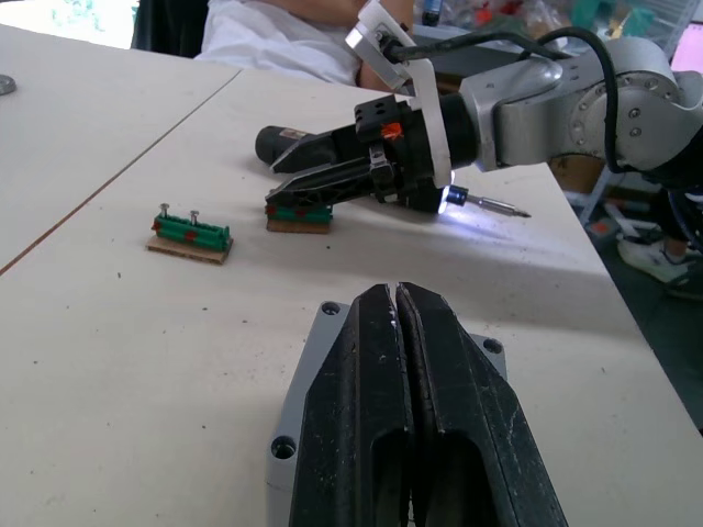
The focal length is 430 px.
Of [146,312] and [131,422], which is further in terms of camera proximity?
[146,312]

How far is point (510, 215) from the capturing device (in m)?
0.380

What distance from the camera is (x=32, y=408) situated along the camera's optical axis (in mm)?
185

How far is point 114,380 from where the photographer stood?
201mm

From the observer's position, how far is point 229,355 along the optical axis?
22.2 cm

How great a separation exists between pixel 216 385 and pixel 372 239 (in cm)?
15.7

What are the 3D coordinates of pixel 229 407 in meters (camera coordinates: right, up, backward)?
(-0.056, -0.068, -0.199)

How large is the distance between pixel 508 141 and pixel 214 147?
26.2cm

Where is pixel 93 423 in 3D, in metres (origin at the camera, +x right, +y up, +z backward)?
(-0.111, -0.070, -0.184)

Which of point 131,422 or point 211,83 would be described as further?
point 211,83

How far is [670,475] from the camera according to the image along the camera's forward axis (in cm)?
20.1

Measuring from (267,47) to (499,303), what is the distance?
0.772m

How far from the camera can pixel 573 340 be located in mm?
265

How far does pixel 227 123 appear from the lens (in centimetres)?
45.0

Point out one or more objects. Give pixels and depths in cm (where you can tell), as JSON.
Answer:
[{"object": "electric screwdriver", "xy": [328, 142], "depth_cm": 31.8}, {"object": "lid", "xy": [320, 361]}]

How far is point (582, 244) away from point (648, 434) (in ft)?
0.588

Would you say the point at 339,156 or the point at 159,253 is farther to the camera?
the point at 339,156

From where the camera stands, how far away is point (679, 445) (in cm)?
21.5
